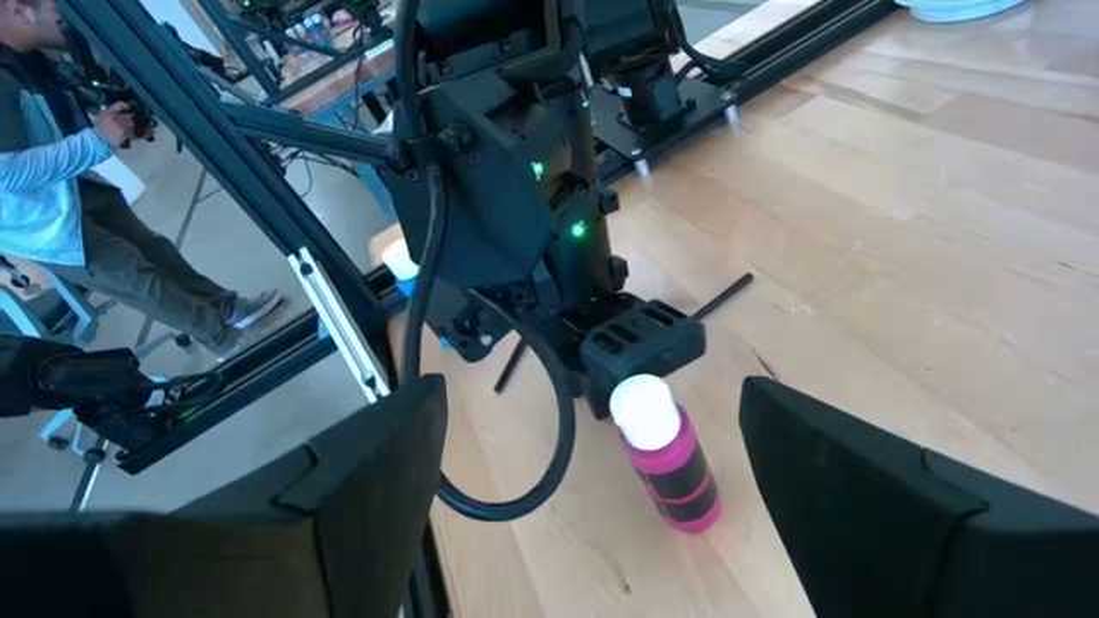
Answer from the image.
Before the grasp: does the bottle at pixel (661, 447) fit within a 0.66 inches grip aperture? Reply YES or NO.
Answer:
NO.
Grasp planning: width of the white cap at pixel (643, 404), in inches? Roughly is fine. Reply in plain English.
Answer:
Looks like 1 inch.
